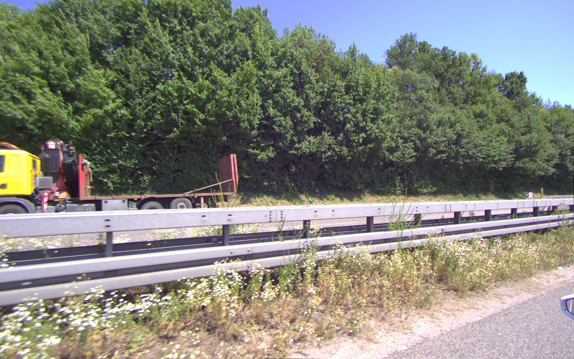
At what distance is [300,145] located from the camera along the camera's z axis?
2792 centimetres

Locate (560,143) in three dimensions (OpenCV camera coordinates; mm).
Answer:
(54541, -7386, 59159)

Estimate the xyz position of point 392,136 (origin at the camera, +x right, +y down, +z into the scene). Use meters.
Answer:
(12.09, -5.08, 34.39)

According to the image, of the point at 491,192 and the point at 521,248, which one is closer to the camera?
the point at 521,248

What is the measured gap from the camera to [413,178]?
3897 centimetres

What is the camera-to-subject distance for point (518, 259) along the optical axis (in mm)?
5392

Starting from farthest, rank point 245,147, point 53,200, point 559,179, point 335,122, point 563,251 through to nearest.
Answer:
point 559,179
point 335,122
point 245,147
point 53,200
point 563,251

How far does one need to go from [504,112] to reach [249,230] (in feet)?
188

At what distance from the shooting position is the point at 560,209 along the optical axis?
8.71m

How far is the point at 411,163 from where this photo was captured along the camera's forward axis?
3795 centimetres

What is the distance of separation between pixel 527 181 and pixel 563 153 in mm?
8267

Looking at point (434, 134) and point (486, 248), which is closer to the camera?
point (486, 248)

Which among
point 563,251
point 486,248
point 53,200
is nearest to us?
point 486,248

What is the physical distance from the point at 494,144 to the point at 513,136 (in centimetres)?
794

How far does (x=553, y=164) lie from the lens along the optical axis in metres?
60.1

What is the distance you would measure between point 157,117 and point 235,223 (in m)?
21.0

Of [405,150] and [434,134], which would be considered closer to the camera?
[405,150]

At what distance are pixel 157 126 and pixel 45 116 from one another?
22.1 feet

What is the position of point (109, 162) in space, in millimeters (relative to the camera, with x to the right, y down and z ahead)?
(-7998, -805, 13124)

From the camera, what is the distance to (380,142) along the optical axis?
3202 cm

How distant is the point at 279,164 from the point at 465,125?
29.3 metres

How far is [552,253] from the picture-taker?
20.1 ft

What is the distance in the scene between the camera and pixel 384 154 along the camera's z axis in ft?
117
